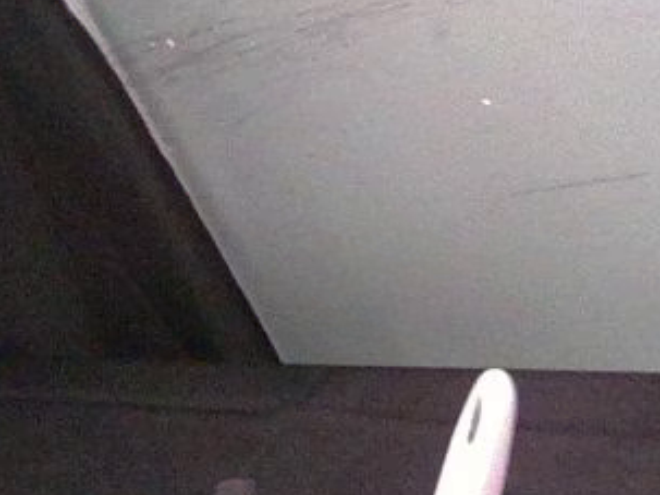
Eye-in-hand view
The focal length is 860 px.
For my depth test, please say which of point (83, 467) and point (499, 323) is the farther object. Point (499, 323).
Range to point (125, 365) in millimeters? 678 mm.
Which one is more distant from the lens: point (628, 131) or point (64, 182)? Point (64, 182).
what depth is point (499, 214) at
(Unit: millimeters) 783 mm.
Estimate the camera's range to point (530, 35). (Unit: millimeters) 665 mm.
